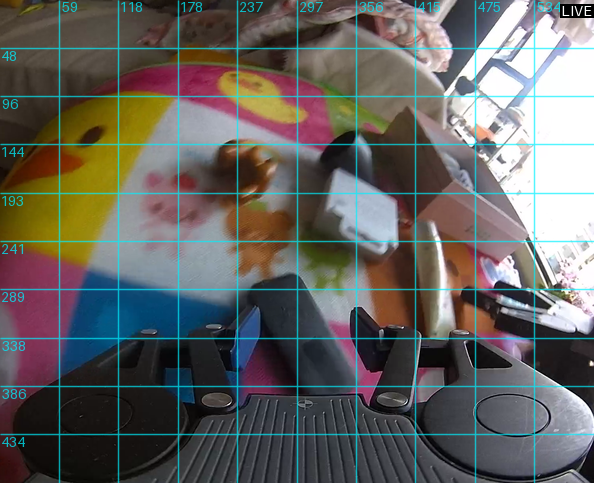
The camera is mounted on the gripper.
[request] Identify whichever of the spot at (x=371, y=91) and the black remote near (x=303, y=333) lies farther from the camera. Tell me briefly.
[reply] That's the spot at (x=371, y=91).
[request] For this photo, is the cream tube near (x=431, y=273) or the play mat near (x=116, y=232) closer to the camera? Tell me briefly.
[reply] Should be the play mat.
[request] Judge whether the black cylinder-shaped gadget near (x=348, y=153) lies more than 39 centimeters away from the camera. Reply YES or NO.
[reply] NO
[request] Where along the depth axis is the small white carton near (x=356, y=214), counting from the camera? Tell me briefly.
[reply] Its depth is about 23.1 centimeters.
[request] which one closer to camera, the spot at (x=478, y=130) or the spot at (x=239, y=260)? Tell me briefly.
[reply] The spot at (x=239, y=260) is nearer the lens.
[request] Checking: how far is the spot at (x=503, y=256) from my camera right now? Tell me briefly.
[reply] Maybe 37.3 centimeters.
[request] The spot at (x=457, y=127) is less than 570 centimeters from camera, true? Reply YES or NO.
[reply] YES
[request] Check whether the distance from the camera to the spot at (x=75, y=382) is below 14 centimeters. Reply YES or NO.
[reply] YES
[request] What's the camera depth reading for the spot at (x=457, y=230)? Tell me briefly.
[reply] Looks like 33.2 centimeters.
